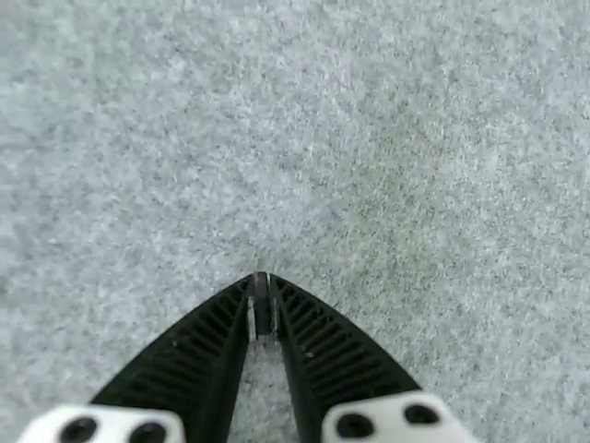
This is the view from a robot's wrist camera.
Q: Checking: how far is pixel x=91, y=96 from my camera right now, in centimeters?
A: 12 centimeters.
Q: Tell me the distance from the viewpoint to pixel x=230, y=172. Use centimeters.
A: 13 centimeters.
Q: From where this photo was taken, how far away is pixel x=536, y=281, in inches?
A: 7 inches.
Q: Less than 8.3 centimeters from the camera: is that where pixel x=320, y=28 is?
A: No.
